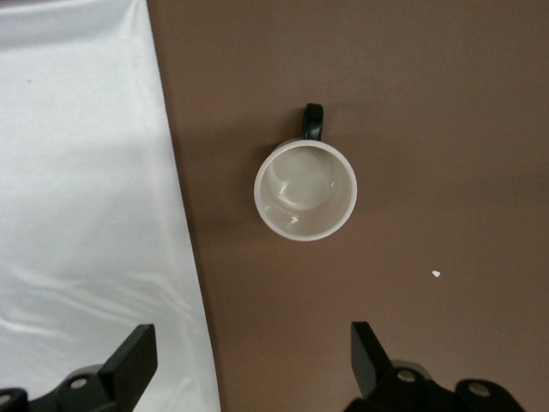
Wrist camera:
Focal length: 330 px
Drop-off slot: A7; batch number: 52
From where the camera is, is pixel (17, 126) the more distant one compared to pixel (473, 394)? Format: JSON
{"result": true}
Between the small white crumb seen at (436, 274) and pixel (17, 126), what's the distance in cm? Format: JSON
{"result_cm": 54}
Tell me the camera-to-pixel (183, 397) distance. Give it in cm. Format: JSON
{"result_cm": 49}
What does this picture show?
A robot gripper's two black fingers are over a brown surface holding a mug with a dark handle, with a shiny white cloth on the left.
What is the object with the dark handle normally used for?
Holding drinks
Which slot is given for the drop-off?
The drop-off slot is A7.
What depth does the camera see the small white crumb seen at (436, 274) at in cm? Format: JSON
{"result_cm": 42}
